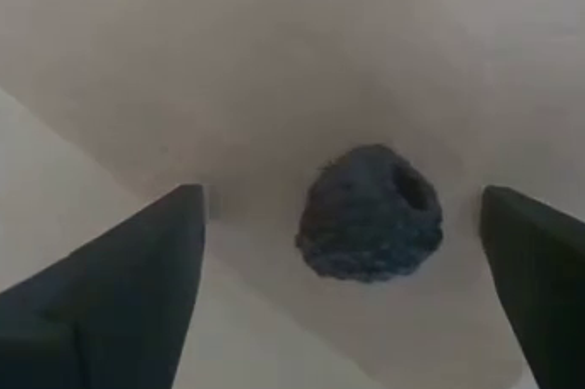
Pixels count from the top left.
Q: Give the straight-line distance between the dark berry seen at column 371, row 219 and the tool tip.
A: The fingertips are 10 mm from the dark berry seen at column 371, row 219.
